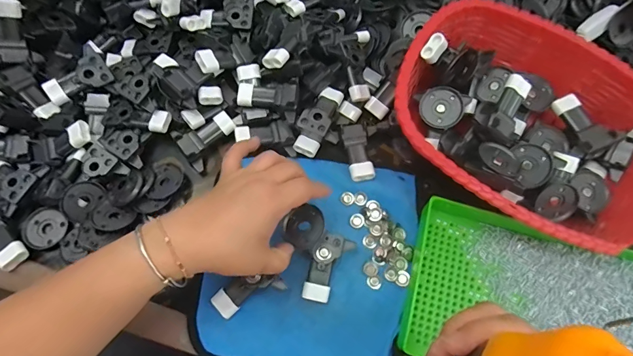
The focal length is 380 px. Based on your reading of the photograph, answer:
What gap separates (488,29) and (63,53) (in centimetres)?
45.5

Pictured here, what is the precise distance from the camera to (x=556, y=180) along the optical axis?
0.364 meters

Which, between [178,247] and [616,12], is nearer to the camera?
[178,247]

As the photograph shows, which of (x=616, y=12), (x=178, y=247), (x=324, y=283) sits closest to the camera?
(x=178, y=247)

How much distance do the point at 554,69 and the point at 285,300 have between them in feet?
1.202

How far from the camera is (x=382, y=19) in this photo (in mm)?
456

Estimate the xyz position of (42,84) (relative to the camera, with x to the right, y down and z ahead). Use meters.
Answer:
(-0.285, -0.097, 0.395)

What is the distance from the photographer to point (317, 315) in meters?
0.364

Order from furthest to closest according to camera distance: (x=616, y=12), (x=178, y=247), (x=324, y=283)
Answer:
(x=616, y=12), (x=324, y=283), (x=178, y=247)

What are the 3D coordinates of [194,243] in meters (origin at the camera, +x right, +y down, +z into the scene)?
(-0.088, 0.047, 0.273)

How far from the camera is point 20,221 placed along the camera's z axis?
385 millimetres

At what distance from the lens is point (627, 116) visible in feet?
1.283

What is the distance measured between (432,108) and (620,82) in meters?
0.187

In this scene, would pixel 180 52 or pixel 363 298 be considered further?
pixel 180 52

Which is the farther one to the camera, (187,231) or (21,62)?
(21,62)

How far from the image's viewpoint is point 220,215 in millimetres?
283

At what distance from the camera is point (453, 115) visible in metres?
0.381

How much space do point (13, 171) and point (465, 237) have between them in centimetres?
46.6

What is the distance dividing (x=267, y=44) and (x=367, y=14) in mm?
135

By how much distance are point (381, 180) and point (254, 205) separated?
0.170m

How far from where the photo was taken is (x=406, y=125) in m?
0.335

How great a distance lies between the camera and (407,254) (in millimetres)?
383

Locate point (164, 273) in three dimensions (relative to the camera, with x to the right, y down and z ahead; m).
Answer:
(-0.108, 0.068, 0.269)
